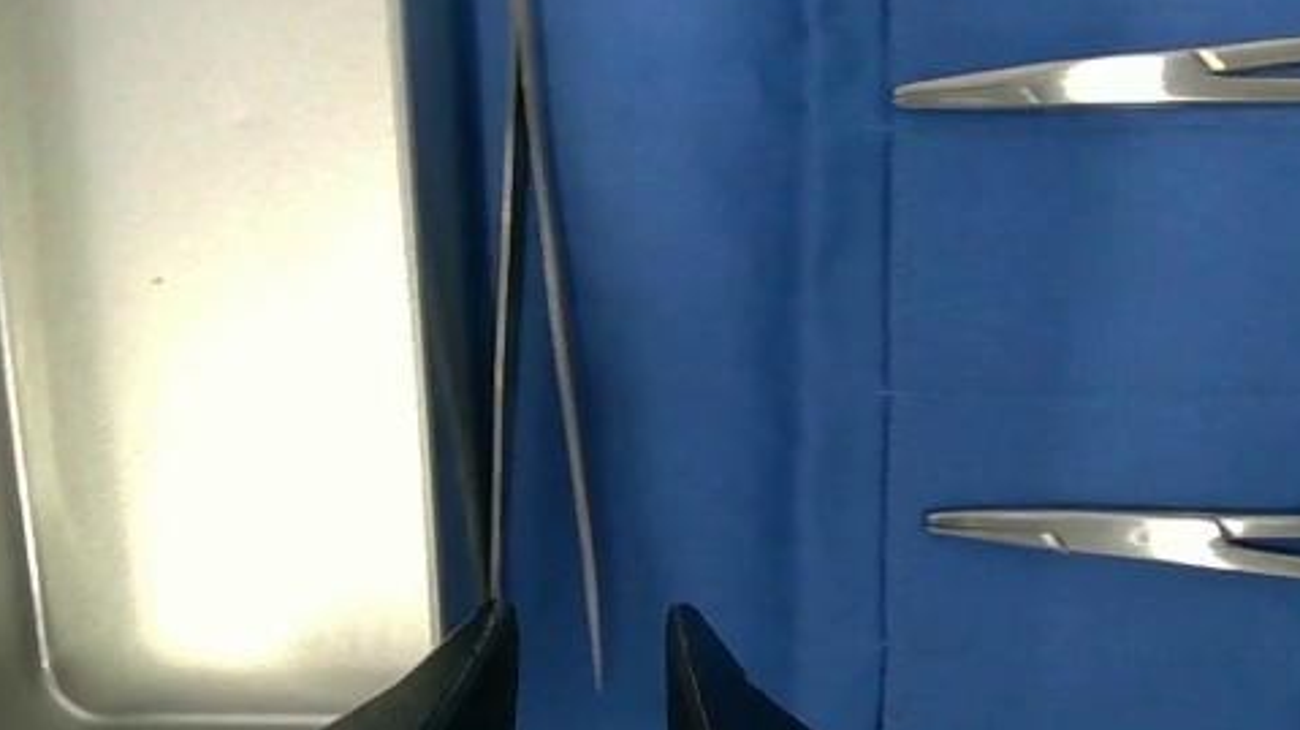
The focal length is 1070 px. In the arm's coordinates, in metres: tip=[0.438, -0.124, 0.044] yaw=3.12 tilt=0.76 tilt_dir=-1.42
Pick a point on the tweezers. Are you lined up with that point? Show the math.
Tweezers: at (1206, 74)
Going straight down, the gripper lands at: (626, 583)
Error right in the picture: about 0.085 m
Error up in the picture: about 0.080 m
Picture right, in the arm's axes = (cos(yaw), sin(yaw)) = (cos(3.12), sin(3.12)) = (-1.000, 0.022)
Picture up, in the arm's axes = (-sin(yaw), cos(yaw)) = (-0.022, -1.000)
Move = error right * picture right + error up * picture up = 0.085 * (-1.000, 0.022) + 0.080 * (-0.022, -1.000) = (-0.087, -0.078) m
Goal = tip + move = (0.438, -0.124) + (-0.087, -0.078) = (0.351, -0.202) m
Distance to move = sqrt((-0.087)^2 + (-0.078)^2) = 0.117 m
Lined up (within 0.02 m)? 0.117 >= 0.02, so no
